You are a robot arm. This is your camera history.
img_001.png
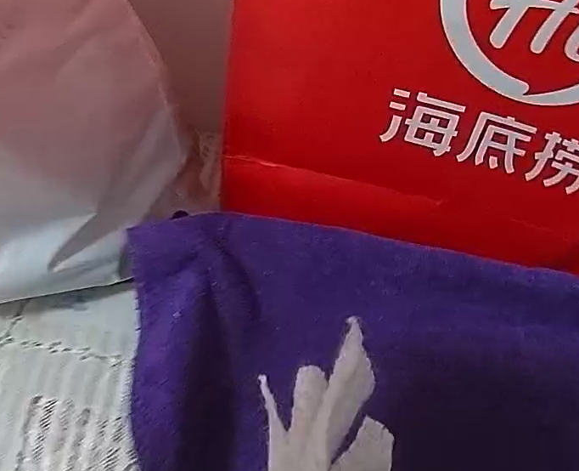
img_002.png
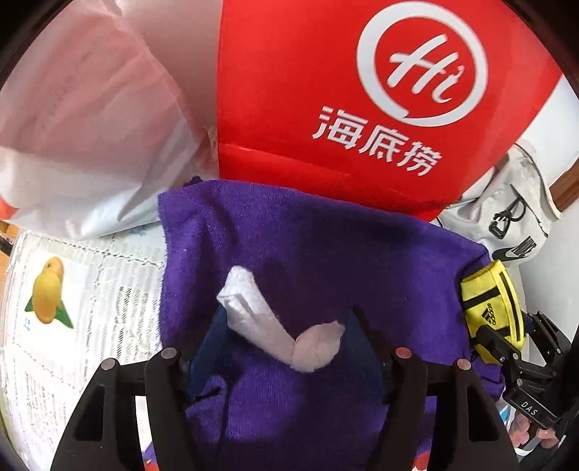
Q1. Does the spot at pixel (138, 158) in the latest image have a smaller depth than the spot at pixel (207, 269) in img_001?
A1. Yep

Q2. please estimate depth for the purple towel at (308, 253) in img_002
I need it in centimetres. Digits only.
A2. 17.4

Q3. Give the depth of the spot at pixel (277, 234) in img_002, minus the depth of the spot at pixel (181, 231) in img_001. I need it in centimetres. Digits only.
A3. -3.8

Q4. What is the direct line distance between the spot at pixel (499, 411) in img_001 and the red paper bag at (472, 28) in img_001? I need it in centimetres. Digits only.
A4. 16.3

